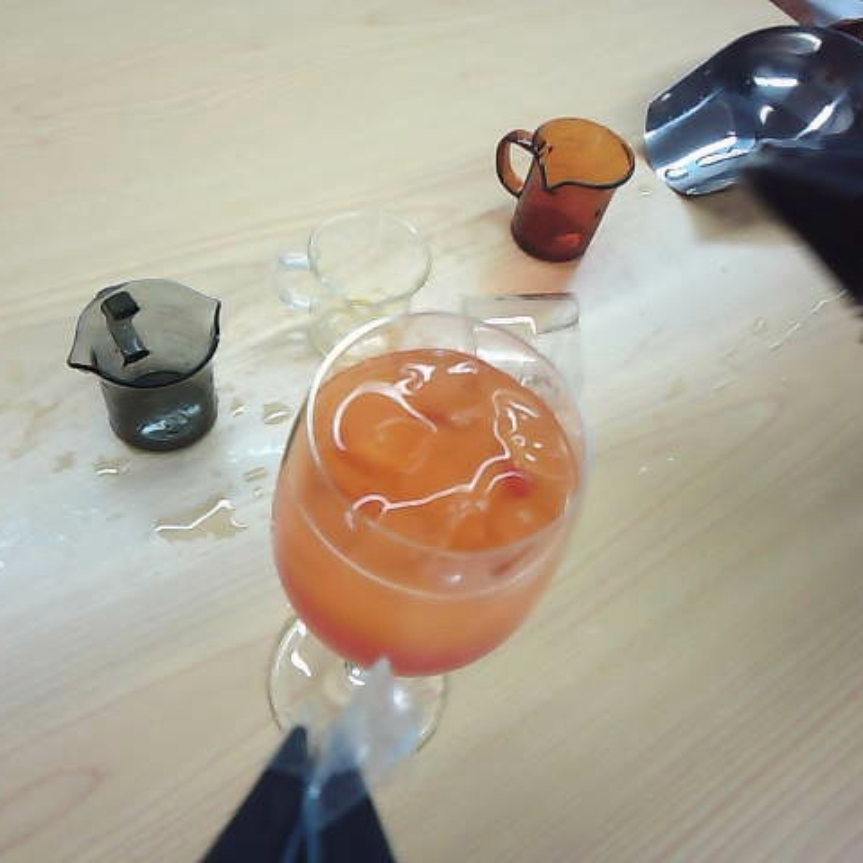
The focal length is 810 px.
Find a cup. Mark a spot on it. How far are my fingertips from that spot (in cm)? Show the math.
Where the fingertips would meet: at (314, 760), depth ≈ 9.5 cm
Cup: at (581, 160), depth ≈ 47.3 cm
Ahead = object depth − fingertip depth = 47.3 − 9.5 = 37.8 cm
Right of the fingertips ≈ 11.7 cm
Down from the fingertips ≈ -19.6 cm
Distance = √(ahead² + right² + down²) = √(37.8² + 11.7² + (-19.6)²) = 44.2 cm
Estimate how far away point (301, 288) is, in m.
0.459
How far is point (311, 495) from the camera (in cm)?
17.7
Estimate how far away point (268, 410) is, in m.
0.412
